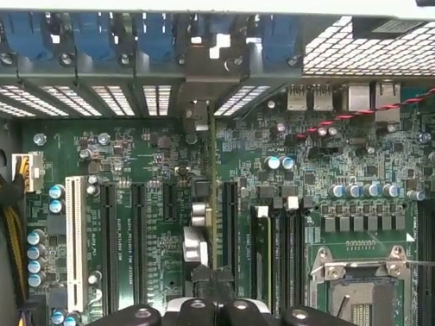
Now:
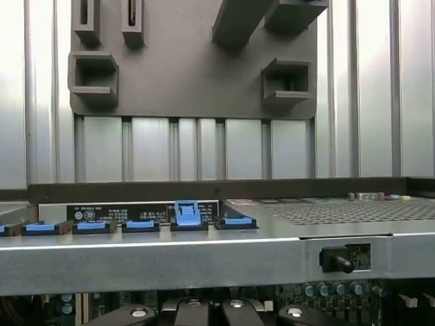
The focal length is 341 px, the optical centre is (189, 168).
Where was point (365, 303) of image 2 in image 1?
[399, 209]
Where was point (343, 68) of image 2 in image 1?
out of view
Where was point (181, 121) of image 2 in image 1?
hidden
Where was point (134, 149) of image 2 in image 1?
hidden
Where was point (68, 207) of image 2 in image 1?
hidden
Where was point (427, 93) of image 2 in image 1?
out of view
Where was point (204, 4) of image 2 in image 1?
out of view
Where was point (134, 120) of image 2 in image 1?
hidden
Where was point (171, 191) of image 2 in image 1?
hidden
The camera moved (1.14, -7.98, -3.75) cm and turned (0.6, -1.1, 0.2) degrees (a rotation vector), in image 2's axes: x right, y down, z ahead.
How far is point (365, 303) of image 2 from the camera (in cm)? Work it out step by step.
In image 1: (399, 209)
Lens distortion: small
Without the rotation = (399, 209) rotated by (-0.6, 1.1, -0.2) degrees = (409, 212)
Shift in y = 212 - 303 = -91 px
Pixels from centre = 212 - 168 = 44 px
Depth = (focal length * move down - pixels from centre * move ahead) / shift = (341 * (-7.98) - 44 * (-3.75)) / (-91) = (-2721.18 - (-165)) / (-91) = -2556.18 / (-91) = 28.1 cm
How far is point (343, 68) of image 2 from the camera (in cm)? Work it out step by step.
In image 1: out of view, so can't triangulate
Depth ~ 30.0 cm
